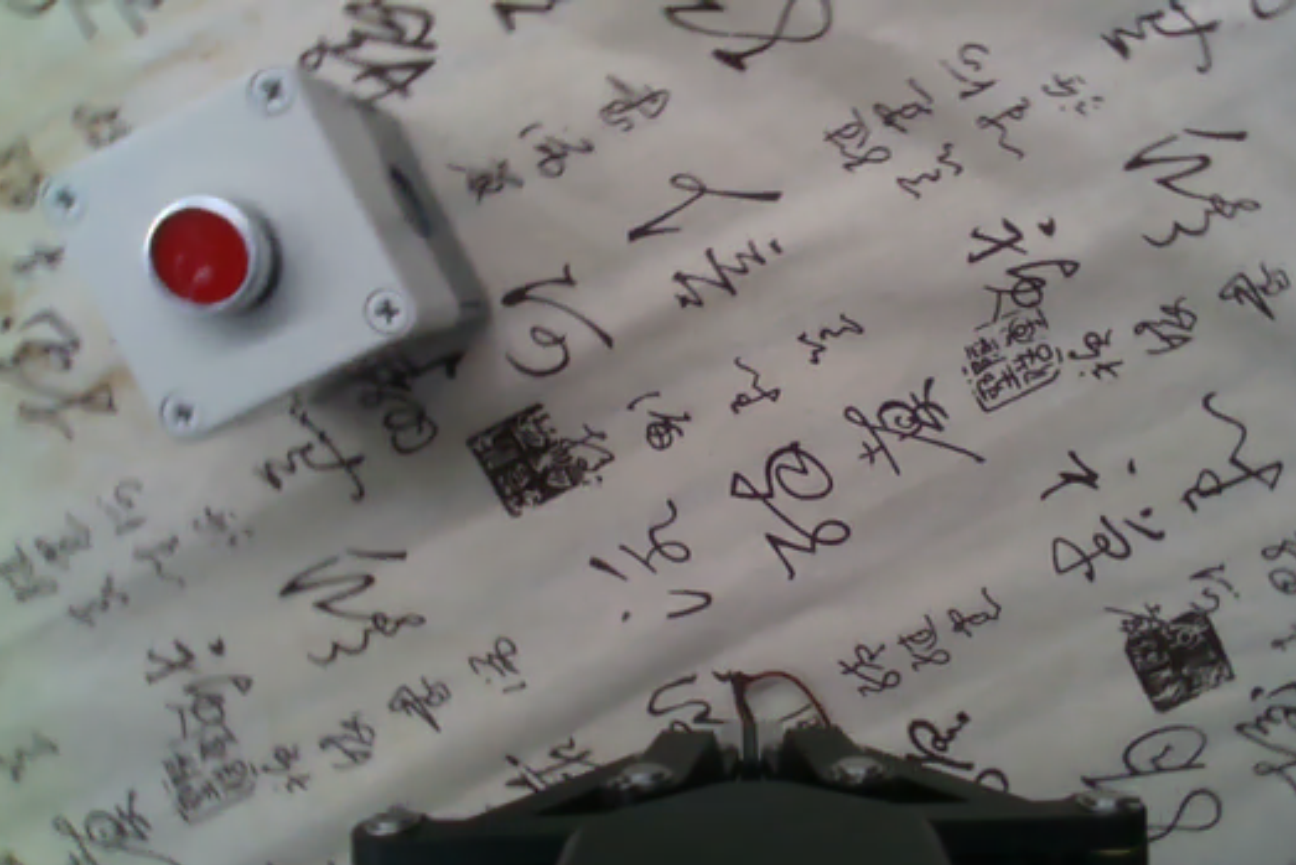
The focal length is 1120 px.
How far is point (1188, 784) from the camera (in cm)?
39.5
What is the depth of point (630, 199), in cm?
36.1
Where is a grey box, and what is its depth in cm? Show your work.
Location: (253, 249)
Opposite edges: (194, 111), (325, 372)
Size in pixels = sqrt((325 - 194)^2 + (372 - 111)^2) = 292 px
Real size: about 7.1 cm
Distance = focal length * real size / size in pixels = 1120 * 7.1 / 292 = 27.2 cm
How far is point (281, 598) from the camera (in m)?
0.38
